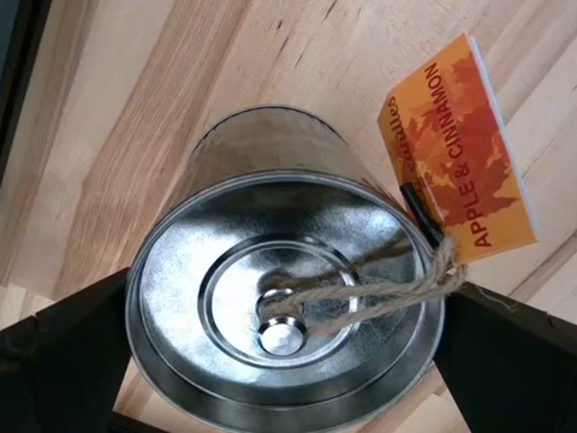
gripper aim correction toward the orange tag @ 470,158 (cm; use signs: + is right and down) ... +4, -4
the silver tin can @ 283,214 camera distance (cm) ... 8
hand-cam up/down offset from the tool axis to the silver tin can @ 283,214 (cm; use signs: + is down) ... -3
